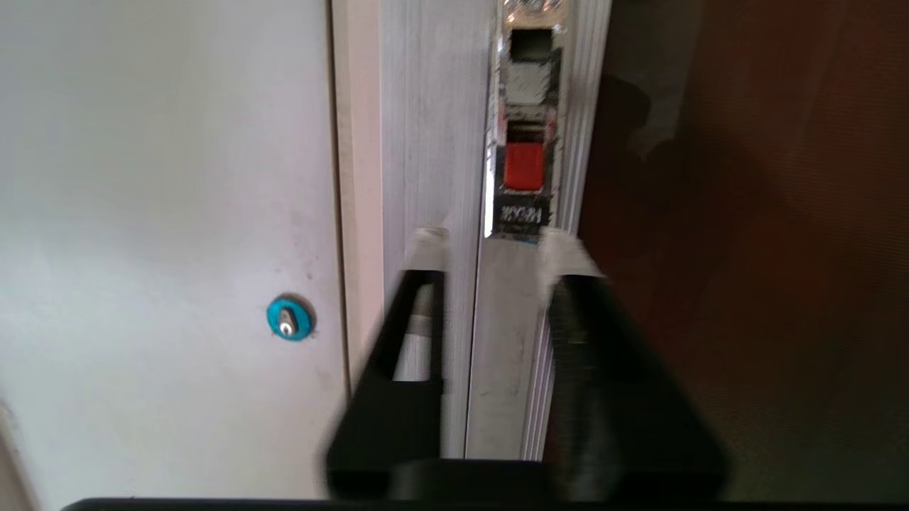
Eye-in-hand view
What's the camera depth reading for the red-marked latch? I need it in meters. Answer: approximately 0.131 m
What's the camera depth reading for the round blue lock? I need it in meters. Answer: approximately 0.461 m
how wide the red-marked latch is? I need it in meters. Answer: approximately 0.012 m
